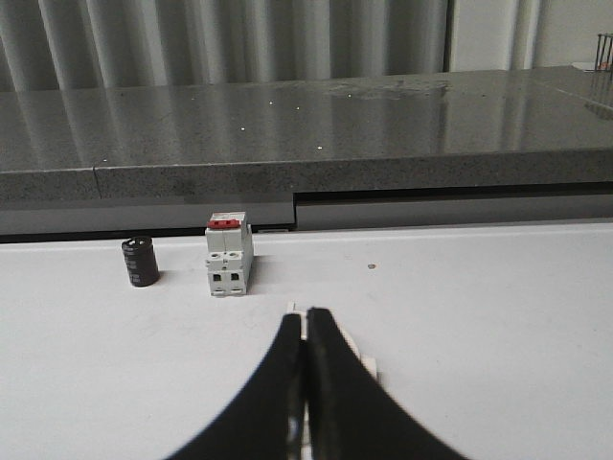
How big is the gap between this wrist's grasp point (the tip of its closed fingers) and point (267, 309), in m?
0.34

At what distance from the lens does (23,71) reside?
108.7 centimetres

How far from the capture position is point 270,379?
82mm

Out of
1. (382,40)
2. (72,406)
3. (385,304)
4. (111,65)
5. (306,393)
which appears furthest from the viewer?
(111,65)

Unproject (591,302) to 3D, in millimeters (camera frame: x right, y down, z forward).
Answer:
(265, 77, 438)

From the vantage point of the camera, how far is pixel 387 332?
0.41 meters

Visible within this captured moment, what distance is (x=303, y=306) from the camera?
45.5cm

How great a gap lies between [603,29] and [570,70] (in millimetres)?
138

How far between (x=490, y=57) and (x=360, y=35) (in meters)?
0.30

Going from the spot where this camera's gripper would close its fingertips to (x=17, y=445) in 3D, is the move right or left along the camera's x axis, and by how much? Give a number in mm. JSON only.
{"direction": "left", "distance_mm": 197}

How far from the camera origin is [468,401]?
1.115ft

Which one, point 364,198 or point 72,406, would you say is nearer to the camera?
point 72,406

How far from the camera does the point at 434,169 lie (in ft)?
1.78

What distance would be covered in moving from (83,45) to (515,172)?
0.98m

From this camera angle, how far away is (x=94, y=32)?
1.04 meters

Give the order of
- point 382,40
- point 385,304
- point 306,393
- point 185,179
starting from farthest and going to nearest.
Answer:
point 382,40, point 185,179, point 385,304, point 306,393

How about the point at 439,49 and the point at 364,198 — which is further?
the point at 439,49

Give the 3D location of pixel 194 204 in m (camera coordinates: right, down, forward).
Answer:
(-0.133, -0.017, 0.577)

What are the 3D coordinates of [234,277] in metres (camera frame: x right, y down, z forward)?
(-0.069, 0.058, 0.468)

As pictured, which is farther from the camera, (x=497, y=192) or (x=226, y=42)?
(x=226, y=42)

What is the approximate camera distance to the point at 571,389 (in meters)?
0.34

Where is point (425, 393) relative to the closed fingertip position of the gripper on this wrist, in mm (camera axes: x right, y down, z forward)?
(87, 96, 231)

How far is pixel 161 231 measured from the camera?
0.60 meters

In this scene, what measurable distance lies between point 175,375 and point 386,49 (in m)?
0.86

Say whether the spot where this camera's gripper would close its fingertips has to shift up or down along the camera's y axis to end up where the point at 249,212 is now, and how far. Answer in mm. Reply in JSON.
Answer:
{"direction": "up", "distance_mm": 40}

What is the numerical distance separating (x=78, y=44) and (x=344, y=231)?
0.84 m

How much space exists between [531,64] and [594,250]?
696 mm
